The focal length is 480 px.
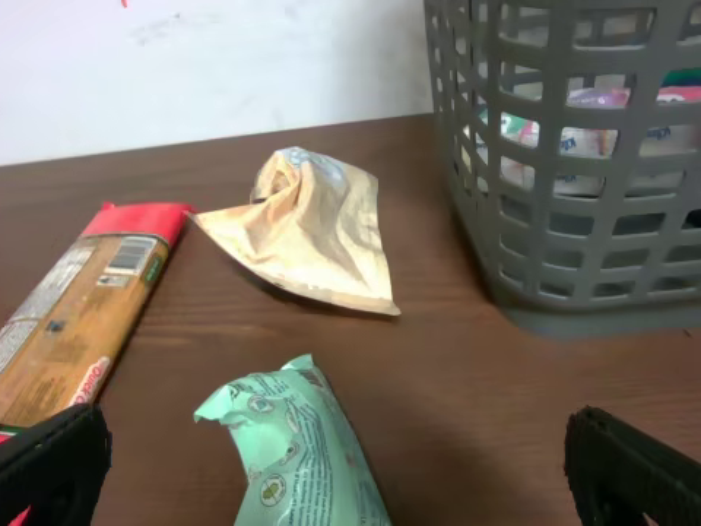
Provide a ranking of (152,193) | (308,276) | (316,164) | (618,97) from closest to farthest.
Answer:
(618,97)
(308,276)
(316,164)
(152,193)

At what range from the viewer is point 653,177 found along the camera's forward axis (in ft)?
0.74

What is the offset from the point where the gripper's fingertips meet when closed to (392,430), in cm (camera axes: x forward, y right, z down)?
(17.2, 2.7, 6.0)

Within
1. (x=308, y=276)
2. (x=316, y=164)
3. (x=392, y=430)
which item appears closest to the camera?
(x=392, y=430)

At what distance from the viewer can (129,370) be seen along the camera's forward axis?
1.038 ft

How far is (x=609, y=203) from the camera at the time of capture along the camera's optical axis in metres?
0.22

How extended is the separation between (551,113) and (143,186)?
0.46m

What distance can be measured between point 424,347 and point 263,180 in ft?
0.64

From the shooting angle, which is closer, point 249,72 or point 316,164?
point 316,164

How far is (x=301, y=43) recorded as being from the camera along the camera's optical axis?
54.9 centimetres

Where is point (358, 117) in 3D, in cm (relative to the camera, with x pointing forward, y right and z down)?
(60.9, 1.0, -18.6)

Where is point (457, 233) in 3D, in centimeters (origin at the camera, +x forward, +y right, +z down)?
(40.6, 9.1, -2.5)

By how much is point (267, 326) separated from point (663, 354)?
254mm

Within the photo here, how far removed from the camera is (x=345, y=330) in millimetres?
330

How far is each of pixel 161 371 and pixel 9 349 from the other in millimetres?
98

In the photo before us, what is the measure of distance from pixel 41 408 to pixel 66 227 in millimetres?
261

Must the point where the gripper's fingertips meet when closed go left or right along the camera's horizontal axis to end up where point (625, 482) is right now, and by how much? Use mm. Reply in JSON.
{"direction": "right", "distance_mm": 48}

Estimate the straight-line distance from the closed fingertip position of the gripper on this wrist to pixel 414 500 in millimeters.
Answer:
168

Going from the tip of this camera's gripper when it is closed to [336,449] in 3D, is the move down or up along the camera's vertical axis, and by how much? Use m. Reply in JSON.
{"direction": "down", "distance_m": 0.050}

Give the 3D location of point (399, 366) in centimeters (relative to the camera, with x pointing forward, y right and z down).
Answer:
(30.2, 3.1, 6.5)

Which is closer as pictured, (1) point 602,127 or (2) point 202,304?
(1) point 602,127

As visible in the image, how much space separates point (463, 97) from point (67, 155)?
553 millimetres

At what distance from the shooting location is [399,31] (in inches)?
21.65

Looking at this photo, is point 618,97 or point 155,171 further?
point 155,171

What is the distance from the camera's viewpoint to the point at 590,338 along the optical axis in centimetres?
30.5

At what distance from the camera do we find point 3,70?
1.773 ft

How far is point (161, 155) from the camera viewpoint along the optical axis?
588mm
